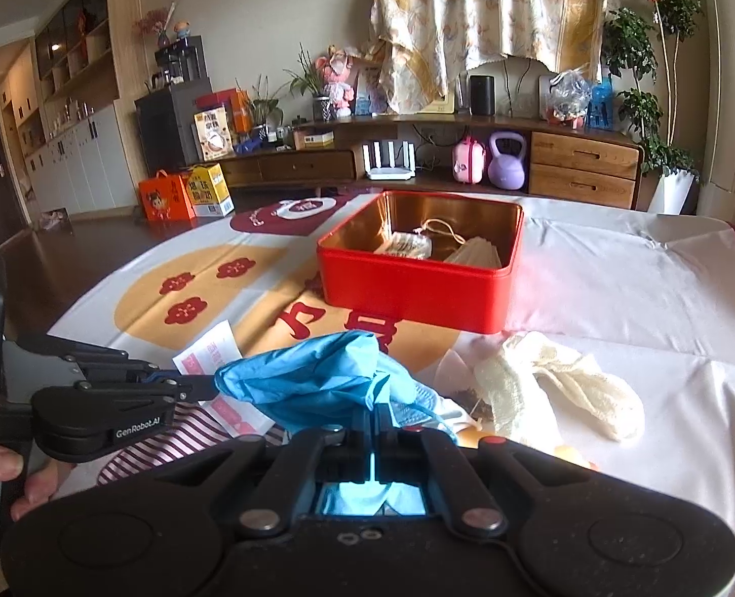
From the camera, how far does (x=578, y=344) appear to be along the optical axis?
0.294 metres

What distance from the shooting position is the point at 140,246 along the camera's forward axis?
200.9 cm

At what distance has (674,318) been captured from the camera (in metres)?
0.309

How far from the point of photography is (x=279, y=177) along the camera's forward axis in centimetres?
202.5

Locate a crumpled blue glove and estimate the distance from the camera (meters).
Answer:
(312,380), 0.153 meters

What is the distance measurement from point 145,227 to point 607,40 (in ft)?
9.747

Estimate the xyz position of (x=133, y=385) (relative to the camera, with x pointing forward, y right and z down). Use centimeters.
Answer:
(18.3, -13.5, 4.8)

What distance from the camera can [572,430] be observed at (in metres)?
0.227

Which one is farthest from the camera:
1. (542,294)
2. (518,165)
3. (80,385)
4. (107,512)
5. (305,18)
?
(305,18)

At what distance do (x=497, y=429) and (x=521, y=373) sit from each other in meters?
0.041

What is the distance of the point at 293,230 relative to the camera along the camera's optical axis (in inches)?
22.51

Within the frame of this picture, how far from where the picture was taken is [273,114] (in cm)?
216.2

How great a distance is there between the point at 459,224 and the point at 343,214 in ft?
0.693

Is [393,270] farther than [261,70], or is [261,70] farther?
[261,70]

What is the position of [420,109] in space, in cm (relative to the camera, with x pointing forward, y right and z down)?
(176.3, 26.6, -98.1)

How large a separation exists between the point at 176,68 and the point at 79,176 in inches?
66.57

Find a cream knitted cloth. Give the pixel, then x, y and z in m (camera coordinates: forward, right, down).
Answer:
[557, 378], at (0.242, 0.137, 0.056)

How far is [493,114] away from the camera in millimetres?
1676

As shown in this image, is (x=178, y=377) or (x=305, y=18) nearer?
(x=178, y=377)
